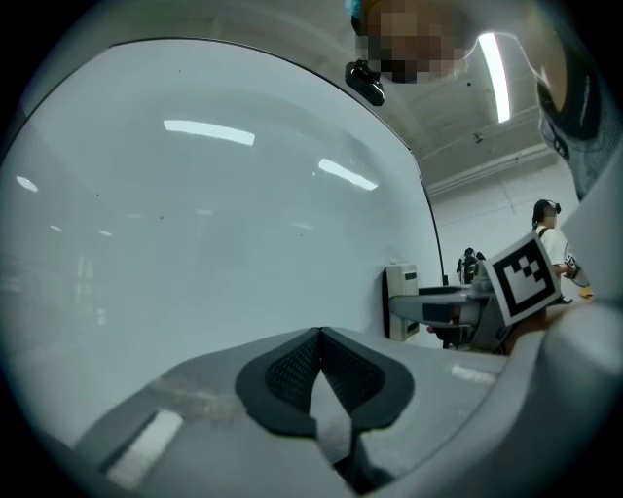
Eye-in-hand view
From where the picture was taken, the board at pixel (195, 214) is about 0.105m away.
The depth gap between point (187, 212) and the farther point (377, 249) is 0.120m.
The camera sees point (195, 278) at a depth of 0.096m.
Measured in 3D, the distance from point (195, 278) to the board at pixel (195, 214) is 0.055m.
In camera coordinates, point (235, 133) has a depth of 0.132m.
Seen from the camera, point (342, 174) lies further off than point (398, 336) by about 0.042m.
The camera is separated from point (333, 171) by 0.203m.
